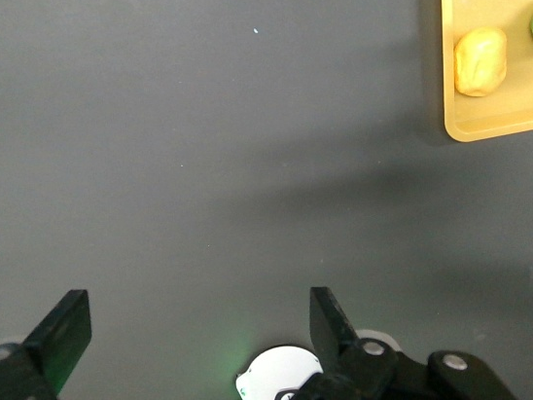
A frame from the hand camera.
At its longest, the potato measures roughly 9.1 cm.
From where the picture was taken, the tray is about 55.9 cm away.
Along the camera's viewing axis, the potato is 49.9 cm out.
